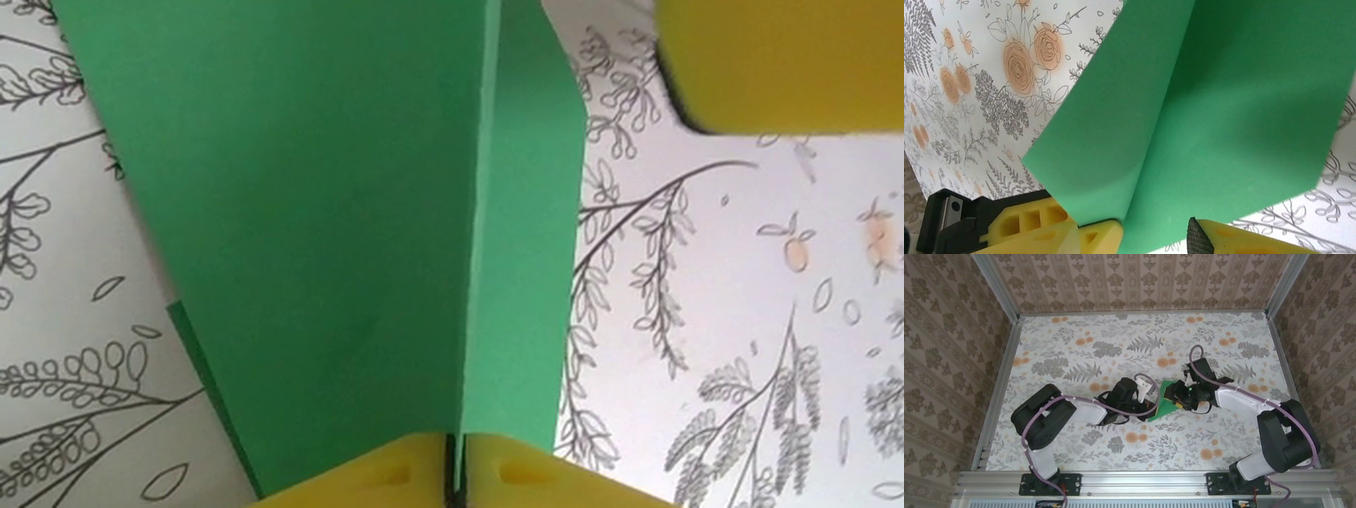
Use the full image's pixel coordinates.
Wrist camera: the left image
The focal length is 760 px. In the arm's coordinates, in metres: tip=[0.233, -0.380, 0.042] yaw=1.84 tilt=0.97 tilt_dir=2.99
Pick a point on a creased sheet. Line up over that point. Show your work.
Creased sheet: pixel (316, 74)
Where the gripper would land: (367, 477)
Error right in the image ≈ -0.017 m
Error up in the image ≈ 0.059 m
Image right, in the arm's axes = (cos(yaw), sin(yaw)) = (cos(1.84), sin(1.84)) = (-0.266, 0.964)
Image up, in the arm's axes = (-sin(yaw), cos(yaw)) = (-0.964, -0.266)
Move = error right * image right + error up * image up = -0.017 * (-0.266, 0.964) + 0.059 * (-0.964, -0.266) = (-0.052, -0.032) m
Goal = tip + move = (0.233, -0.380) + (-0.052, -0.032) = (0.181, -0.412) m
Distance to move = sqrt((-0.052)^2 + (-0.032)^2) = 0.061 m
Lined up already (within 0.02 m)? 0.061 >= 0.02, so no
